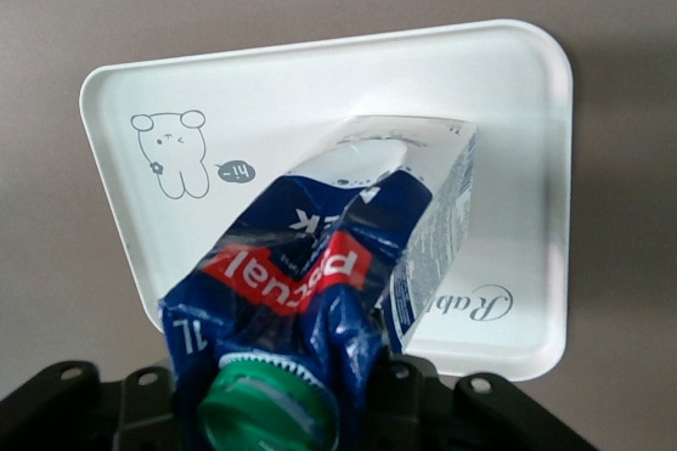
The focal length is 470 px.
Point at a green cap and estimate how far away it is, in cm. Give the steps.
Pixel: (259, 409)
Endpoints: (198, 407), (328, 407)
Size in pixels = 328 - 198 = 130 px
Real size ~ 2.8 cm
Distance = focal length * real size / size in pixels = 470 * 2.8 / 130 = 10.1 cm
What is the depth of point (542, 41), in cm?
22.3
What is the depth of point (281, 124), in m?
0.282
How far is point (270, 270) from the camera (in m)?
0.123
